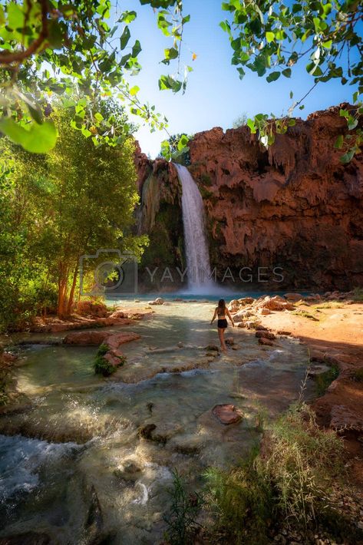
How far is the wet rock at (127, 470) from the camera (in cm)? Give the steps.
Endpoints: (135, 462), (121, 479)
True span ≈ 24.5 cm
Apparent span = sqrt((135 - 121)^2 + (479 - 462)^2) = 22 px
Focal length ≈ 290 px
Distance from the camera = focal length * true span / apparent span = 290 * 24.5 / 22 = 323.0 cm
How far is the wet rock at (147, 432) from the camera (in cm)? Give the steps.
Endpoints: (138, 430), (155, 430)
True span ≈ 22.8 cm
Apparent span = 155 - 138 = 17 px
Distance from the camera = focal length * true span / apparent span = 290 * 22.8 / 17 = 388.9 cm
